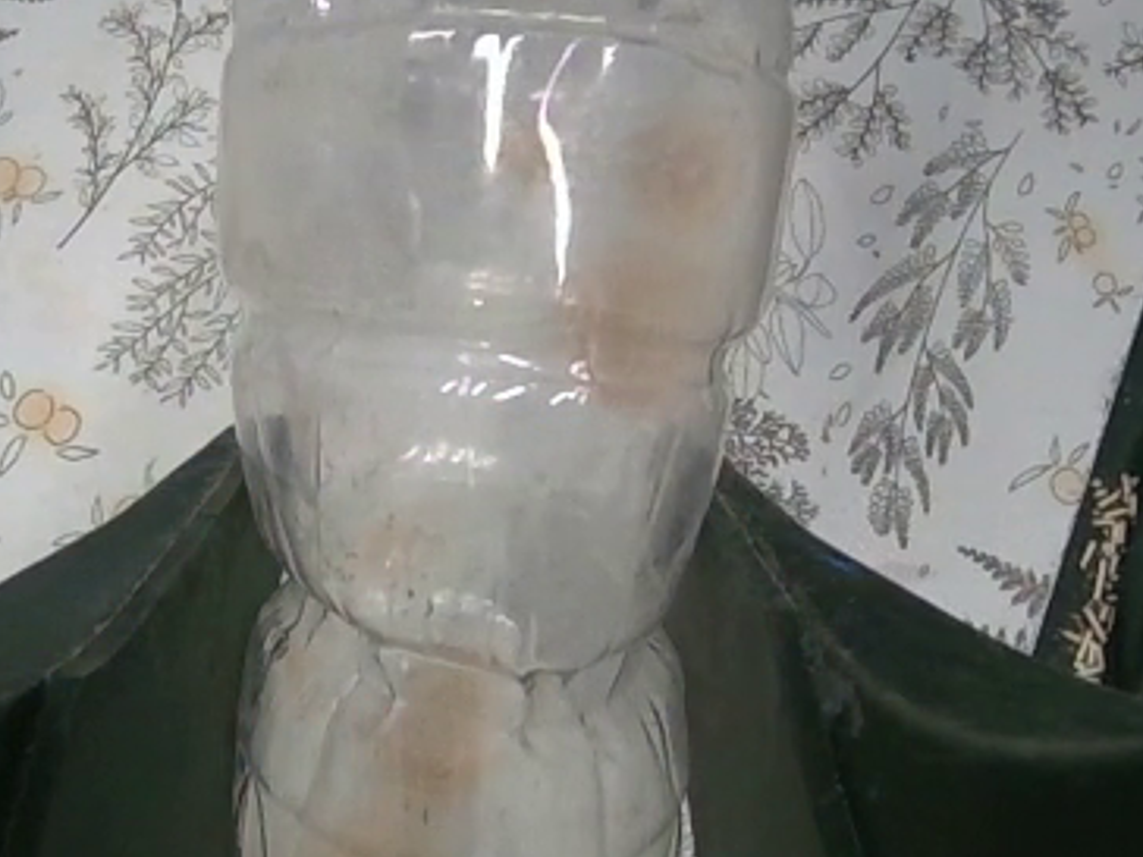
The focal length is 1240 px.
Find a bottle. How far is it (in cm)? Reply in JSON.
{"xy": [513, 111], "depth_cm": 9.2}
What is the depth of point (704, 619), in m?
0.11
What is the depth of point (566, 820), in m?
0.10
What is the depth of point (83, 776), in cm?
7.3
